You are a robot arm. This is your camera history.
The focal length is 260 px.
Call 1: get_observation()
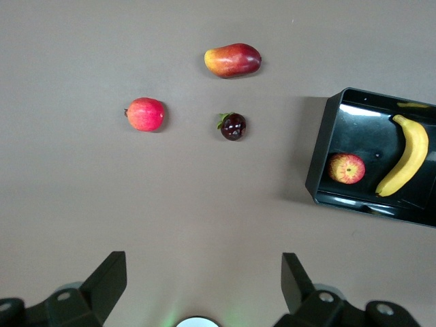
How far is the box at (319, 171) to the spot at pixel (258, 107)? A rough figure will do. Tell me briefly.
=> Just about 20 cm.
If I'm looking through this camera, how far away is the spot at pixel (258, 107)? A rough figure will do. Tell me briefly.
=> Somewhere near 62 cm.
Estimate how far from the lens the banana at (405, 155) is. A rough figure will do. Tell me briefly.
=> Approximately 60 cm.
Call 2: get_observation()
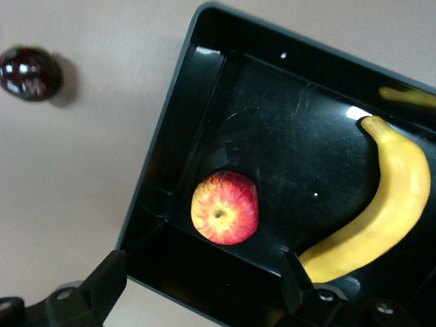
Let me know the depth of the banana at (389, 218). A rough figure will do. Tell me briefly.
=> That's 24 cm.
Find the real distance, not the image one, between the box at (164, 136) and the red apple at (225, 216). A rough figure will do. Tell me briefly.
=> About 9 cm.
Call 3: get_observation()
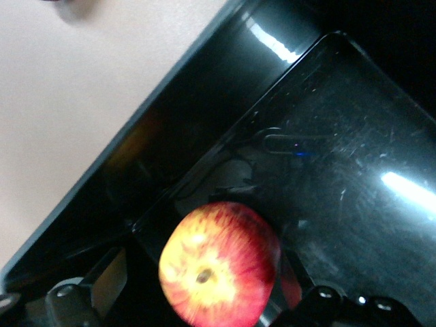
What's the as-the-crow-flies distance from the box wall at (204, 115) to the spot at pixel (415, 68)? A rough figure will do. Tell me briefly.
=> roughly 11 cm
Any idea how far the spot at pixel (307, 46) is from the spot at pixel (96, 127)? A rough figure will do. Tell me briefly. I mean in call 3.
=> My estimate is 18 cm.
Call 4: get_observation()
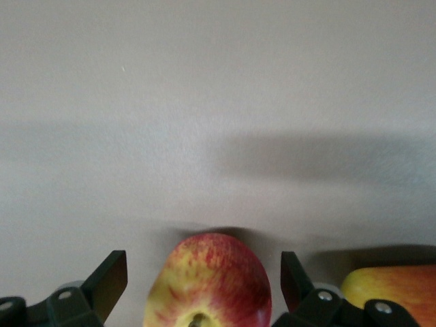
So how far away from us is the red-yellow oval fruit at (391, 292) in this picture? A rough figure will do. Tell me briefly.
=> Estimated at 13 cm.
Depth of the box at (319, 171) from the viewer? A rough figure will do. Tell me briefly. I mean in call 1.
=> I'd say 55 cm.
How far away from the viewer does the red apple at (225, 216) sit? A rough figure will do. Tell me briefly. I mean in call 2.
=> Roughly 25 cm from the viewpoint.
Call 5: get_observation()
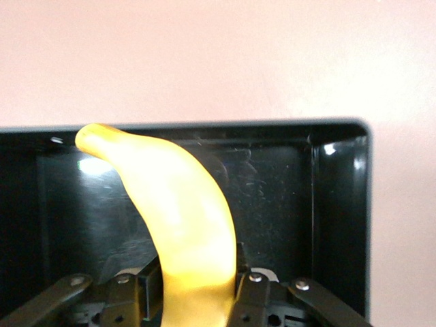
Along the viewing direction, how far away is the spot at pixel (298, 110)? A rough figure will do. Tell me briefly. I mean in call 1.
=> The camera is 62 cm from the spot at pixel (298, 110).
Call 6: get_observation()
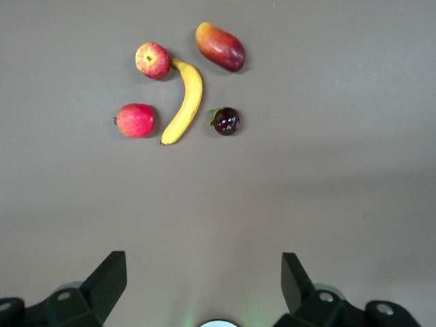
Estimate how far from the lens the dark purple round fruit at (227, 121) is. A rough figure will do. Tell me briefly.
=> Estimated at 56 cm.
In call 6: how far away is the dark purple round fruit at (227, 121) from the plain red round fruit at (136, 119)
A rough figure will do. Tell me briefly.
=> About 19 cm.
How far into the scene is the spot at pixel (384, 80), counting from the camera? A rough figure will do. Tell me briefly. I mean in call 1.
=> Approximately 60 cm.
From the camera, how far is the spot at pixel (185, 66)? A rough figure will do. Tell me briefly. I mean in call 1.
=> Around 61 cm.
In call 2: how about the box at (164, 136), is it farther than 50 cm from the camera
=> No
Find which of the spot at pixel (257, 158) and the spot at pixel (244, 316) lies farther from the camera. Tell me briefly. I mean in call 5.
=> I'd go with the spot at pixel (257, 158).
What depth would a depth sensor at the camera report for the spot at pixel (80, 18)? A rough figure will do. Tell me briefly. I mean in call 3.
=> I'd say 23 cm.
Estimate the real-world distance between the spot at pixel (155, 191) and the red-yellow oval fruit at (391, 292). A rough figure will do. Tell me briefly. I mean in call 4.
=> Approximately 16 cm.
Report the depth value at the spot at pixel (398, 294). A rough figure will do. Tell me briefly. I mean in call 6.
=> Approximately 67 cm.
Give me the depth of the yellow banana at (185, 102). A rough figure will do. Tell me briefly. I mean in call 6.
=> Close to 57 cm.
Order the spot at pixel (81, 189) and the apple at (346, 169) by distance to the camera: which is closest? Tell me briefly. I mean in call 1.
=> The nearer one is the apple at (346, 169).
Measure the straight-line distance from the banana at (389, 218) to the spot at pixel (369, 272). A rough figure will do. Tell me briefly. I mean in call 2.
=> Looks like 9 cm.
